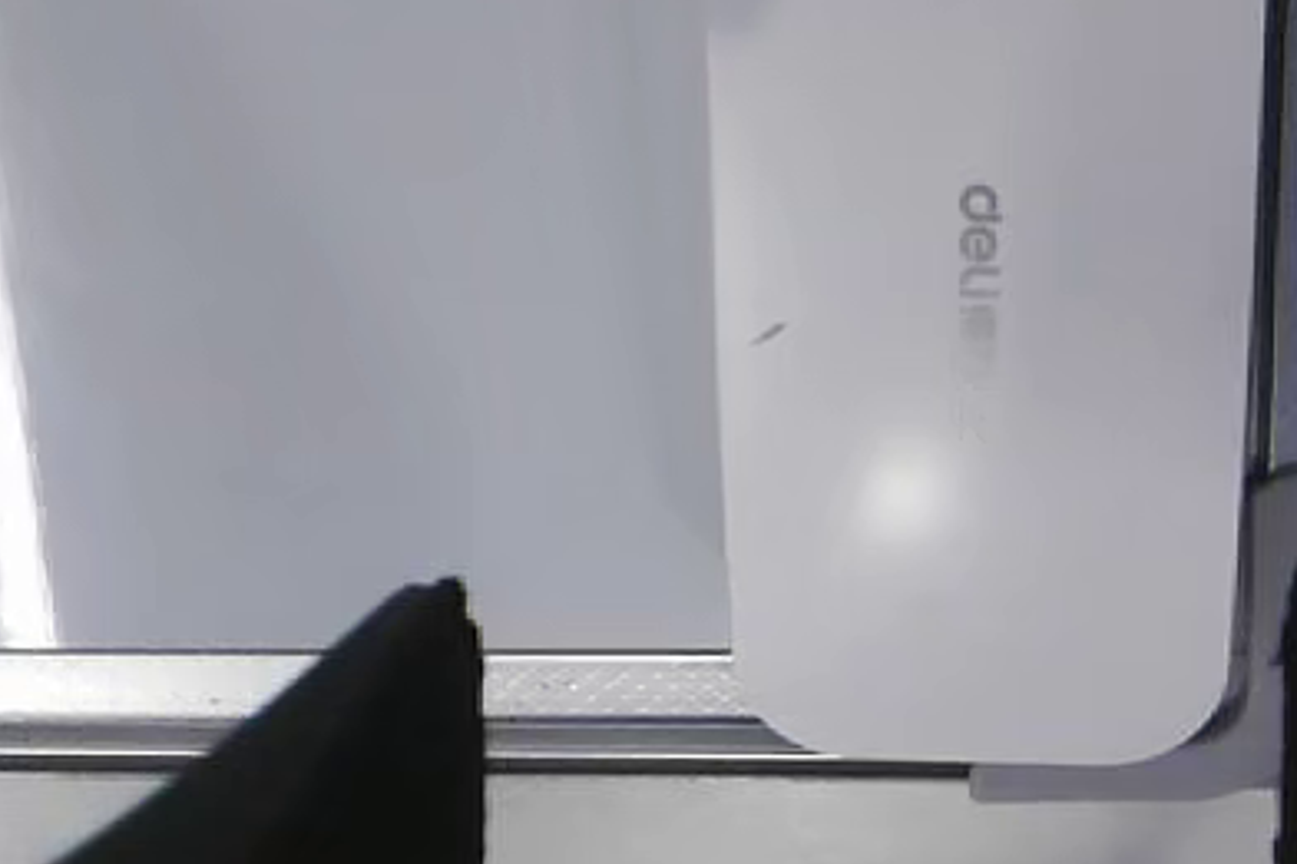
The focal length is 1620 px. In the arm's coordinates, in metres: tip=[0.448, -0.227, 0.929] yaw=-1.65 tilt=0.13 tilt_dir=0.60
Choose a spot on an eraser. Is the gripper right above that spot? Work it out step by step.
Eraser: pixel (987, 203)
Spot straight below the gripper: (910, 364)
Error right in the image ≈ 0.009 m
Error up in the image ≈ 0.019 m
Image right, in the arm's axes = (cos(yaw), sin(yaw)) = (cos(-1.65), sin(-1.65)) = (-0.079, -0.997)
Image up, in the arm's axes = (-sin(yaw), cos(yaw)) = (0.997, -0.079)
Move = error right × image right + error up × image up = 0.009 × (-0.079, -0.997) + 0.019 × (0.997, -0.079) = (0.018, -0.010) m
Target = tip + move = (0.448, -0.227) + (0.018, -0.010) = (0.466, -0.237) m
Distance to move = √(0.018² + (-0.010)²) = 0.021 m
Lined up (within 0.02 m)? 0.021 ≥ 0.02, so no
